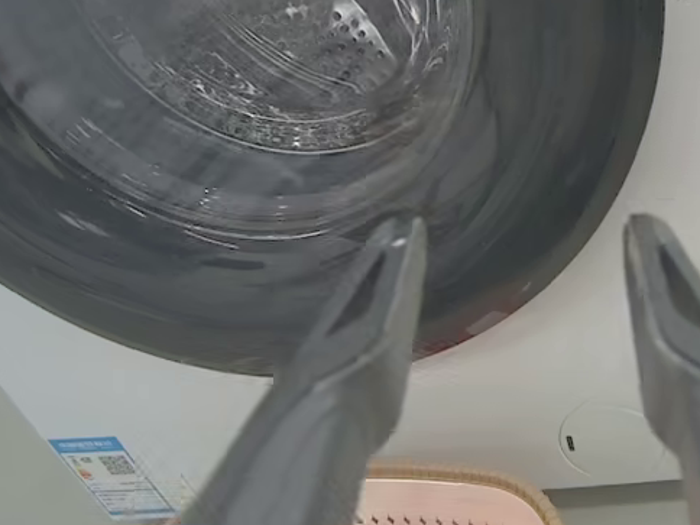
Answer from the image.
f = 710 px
Looking at this photo, is point column 136, row 138 farther from the camera than point column 65, row 493?
A. Yes B. No
=> B.
Is point column 38, row 467 or is point column 133, row 276 the farther one from the camera?
A. point column 38, row 467 B. point column 133, row 276
=> A.
Depth of point column 55, row 504 minus depth of point column 342, row 126?
A. 22.0 centimeters B. 40.5 centimeters C. 137.8 centimeters D. 74.7 centimeters
=> B.
Could you check if point column 532, row 339 is closer to the camera than 110 centimeters?
A. No B. Yes
=> B.
